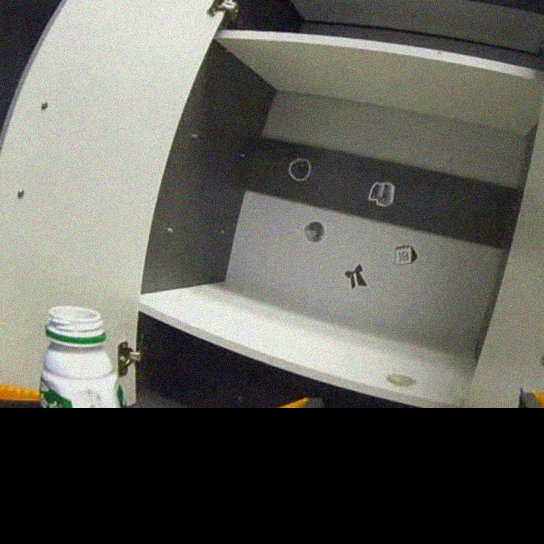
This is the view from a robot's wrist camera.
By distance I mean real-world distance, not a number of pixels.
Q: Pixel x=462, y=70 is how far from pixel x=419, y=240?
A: About 34.6 centimetres
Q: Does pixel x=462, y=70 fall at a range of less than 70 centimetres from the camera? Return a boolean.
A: True
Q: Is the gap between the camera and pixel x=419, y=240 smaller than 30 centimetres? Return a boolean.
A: False
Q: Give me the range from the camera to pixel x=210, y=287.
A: About 76.3 centimetres
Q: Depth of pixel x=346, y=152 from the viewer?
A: About 73.9 centimetres
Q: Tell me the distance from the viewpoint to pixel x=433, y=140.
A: About 67.5 centimetres
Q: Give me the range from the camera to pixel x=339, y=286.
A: About 73.2 centimetres
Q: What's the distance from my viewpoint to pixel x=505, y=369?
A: About 26.8 centimetres
